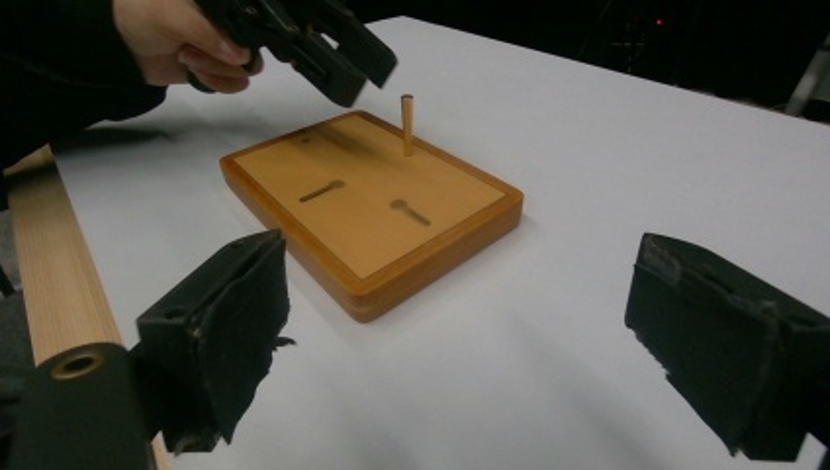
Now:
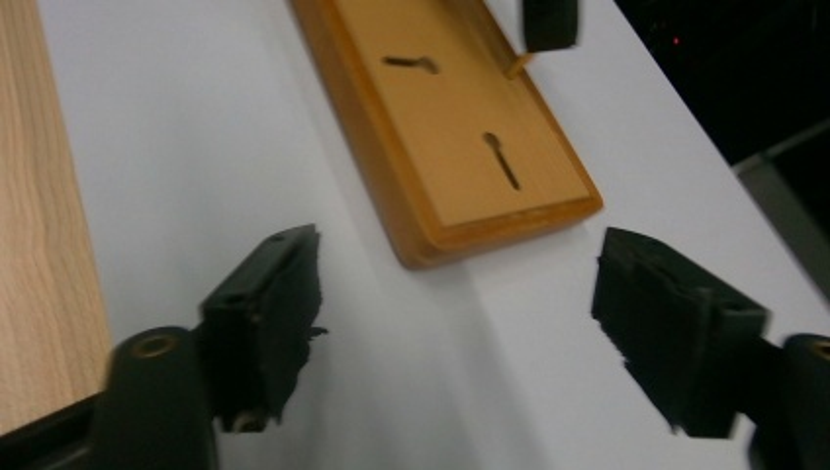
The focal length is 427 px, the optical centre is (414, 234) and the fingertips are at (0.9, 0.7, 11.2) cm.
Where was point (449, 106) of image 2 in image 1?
[357, 201]
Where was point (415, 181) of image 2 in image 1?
[334, 260]
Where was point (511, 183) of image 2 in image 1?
[422, 223]
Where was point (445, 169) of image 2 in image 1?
[359, 242]
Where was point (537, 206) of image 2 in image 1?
[450, 227]
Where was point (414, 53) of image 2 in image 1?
[323, 183]
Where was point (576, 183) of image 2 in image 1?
[488, 192]
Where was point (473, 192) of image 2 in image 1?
[386, 245]
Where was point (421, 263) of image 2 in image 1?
[362, 312]
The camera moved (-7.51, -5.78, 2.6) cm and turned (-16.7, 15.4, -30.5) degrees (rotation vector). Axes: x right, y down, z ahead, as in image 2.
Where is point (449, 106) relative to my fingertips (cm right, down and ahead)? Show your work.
In image 1: (357, 201)
Lens distortion: small
Without the rotation = (357, 201) rotated by (16.7, -15.4, 30.5) degrees = (293, 5)
Shift in x = 293 − 449 = -156 px
Pixels from centre = 293 − 414 = -121 px
Depth = (focal length × move right − pixels from centre × move ahead) ÷ shift = (427 × (-7.51) − (-121) × 2.6) ÷ (-156) = (-3206.77 − (-314.6)) ÷ (-156) = -2892.17 ÷ (-156) = 18.5 cm
Right of the camera = (x − centre x) × depth ÷ focal length = (449 − 414) × 18.5 ÷ 427 = 1.5 cm
Down from the camera = (y − centre y) × depth ÷ focal length = (106 − 234) × 18.5 ÷ 427 = -5.5 cm
From the fingertips = (right, down, depth) − fingertips = (1.5, -5.5, 18.5) − (0.9, 0.7, 11.2) = (0.6, -6.2, 7.3) cm
Between the fingers? no
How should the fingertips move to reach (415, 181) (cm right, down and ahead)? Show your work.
In image 1: (334, 260)
Lens distortion: small
Without the rotation = (334, 260) rotated by (16.7, -15.4, 30.5) degrees = (237, 51)
Shift in x = 237 − 415 = -178 px
Pixels from centre = 237 − 414 = -177 px
Depth = (focal length × move right − pixels from centre × move ahead) ÷ shift = (427 × (-7.51) − (-177) × 2.6) ÷ (-178) = (-3206.77 − (-460.2)) ÷ (-178) = -2746.57 ÷ (-178) = 15.4 cm
Right of the camera = (x − centre x) × depth ÷ focal length = (415 − 414) × 15.4 ÷ 427 = 0.0 cm
Down from the camera = (y − centre y) × depth ÷ focal length = (181 − 234) × 15.4 ÷ 427 = -1.9 cm
From the fingertips = (right, down, depth) − fingertips = (0.0, -1.9, 15.4) − (0.9, 0.7, 11.2) = (-0.9, -2.6, 4.2) cm
Between the fingers? no
